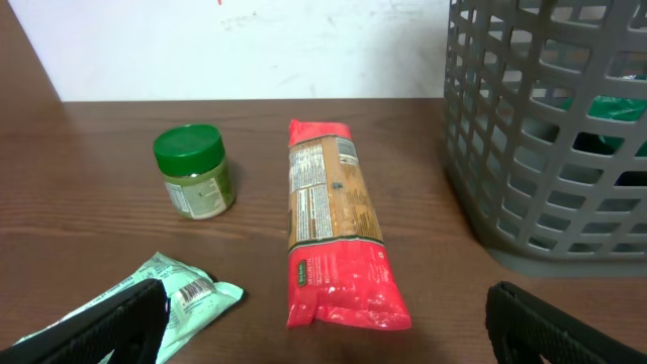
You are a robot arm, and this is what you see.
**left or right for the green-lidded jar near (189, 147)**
Left

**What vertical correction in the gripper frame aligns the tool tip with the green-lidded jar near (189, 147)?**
0.037 meters down

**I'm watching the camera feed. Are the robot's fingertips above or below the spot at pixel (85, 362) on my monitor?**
Above

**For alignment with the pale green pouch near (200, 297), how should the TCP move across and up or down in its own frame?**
0.091 meters left; 0.109 meters down

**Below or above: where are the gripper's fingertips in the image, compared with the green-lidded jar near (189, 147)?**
Below

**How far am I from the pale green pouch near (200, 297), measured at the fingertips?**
0.178 meters

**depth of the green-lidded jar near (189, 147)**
0.318 meters

